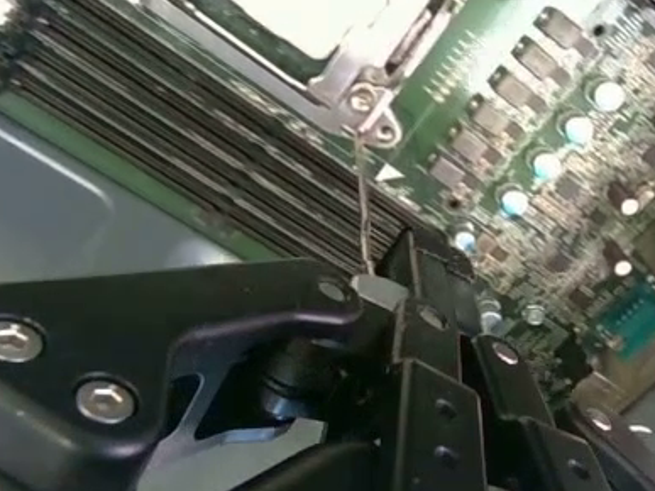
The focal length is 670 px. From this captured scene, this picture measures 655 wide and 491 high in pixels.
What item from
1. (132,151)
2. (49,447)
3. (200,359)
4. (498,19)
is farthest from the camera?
(132,151)

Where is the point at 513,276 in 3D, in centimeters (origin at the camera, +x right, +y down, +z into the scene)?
(6.6, 1.1, 23.2)

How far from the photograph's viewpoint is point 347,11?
191 mm

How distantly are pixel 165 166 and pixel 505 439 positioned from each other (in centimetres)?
15.1

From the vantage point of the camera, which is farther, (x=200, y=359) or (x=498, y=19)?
(x=498, y=19)

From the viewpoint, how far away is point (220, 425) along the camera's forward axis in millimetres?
107

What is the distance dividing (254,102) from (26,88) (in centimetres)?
6.7

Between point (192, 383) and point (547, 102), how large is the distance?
0.152 meters

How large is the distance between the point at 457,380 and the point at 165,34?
14.2 cm

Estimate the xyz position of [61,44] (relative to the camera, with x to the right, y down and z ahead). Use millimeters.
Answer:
(-76, -57, 204)

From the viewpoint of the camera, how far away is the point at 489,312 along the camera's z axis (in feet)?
0.764

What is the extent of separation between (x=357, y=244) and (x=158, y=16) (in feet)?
0.300

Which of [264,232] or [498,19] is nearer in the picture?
[498,19]

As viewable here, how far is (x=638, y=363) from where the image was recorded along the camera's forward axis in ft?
0.731

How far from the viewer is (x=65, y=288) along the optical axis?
0.087 m

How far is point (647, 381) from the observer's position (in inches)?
8.46

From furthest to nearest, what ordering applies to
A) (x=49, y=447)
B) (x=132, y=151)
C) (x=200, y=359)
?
(x=132, y=151), (x=200, y=359), (x=49, y=447)

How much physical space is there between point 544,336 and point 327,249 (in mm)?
87

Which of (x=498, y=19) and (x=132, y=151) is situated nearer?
(x=498, y=19)

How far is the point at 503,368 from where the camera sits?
120mm

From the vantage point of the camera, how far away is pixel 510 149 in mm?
212

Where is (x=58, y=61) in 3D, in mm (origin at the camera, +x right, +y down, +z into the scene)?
(-78, -53, 206)

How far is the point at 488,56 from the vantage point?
0.201m
